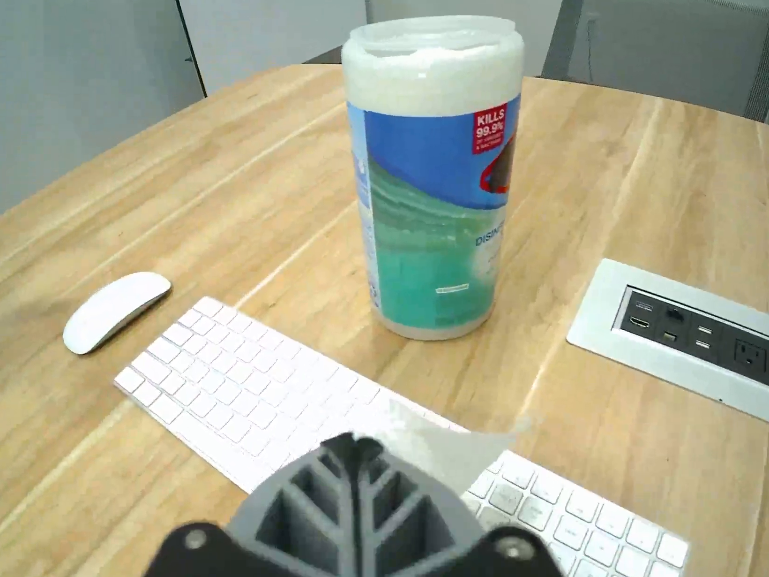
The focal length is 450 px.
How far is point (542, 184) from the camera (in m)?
0.514
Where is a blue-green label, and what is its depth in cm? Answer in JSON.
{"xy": [431, 177], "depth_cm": 26.0}
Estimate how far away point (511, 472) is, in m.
0.277
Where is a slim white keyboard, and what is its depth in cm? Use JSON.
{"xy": [243, 393], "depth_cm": 34.5}
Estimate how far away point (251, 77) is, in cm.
91.9
